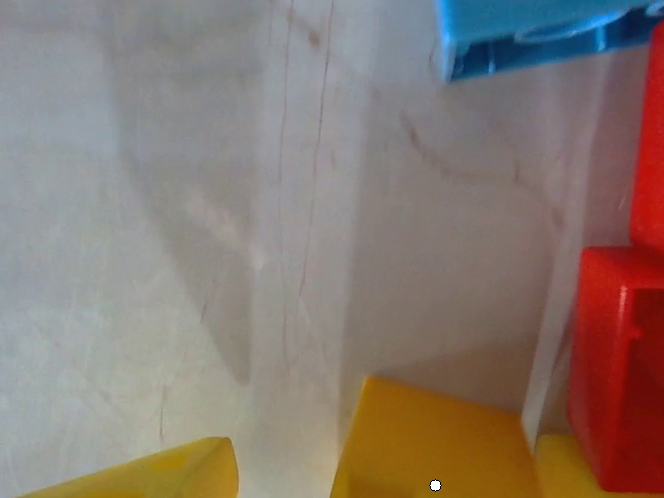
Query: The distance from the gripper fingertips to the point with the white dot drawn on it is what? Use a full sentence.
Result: The gap from the gripper tips to the point with the white dot drawn on it is around 1.1 inches.
